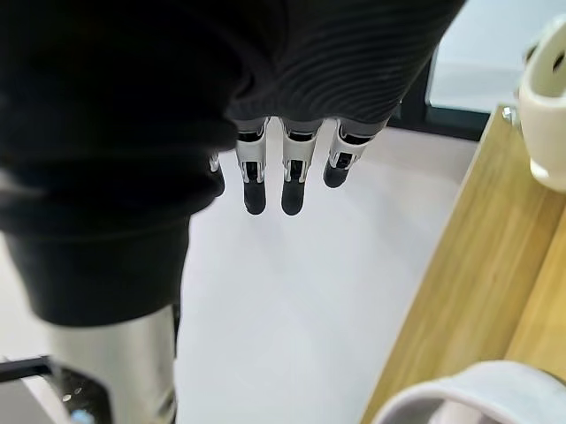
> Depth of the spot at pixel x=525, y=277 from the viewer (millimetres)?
The image puts the spot at pixel x=525, y=277 at a depth of 199 mm.
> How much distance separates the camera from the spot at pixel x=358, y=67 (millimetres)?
Along the camera's viewing axis, the spot at pixel x=358, y=67 is 61 mm out.
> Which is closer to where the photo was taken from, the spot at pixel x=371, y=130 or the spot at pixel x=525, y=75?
From the camera's viewpoint, the closer of the spot at pixel x=371, y=130 and the spot at pixel x=525, y=75 is the spot at pixel x=371, y=130.
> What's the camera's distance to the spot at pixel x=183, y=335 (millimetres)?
The depth of the spot at pixel x=183, y=335 is 401 mm.
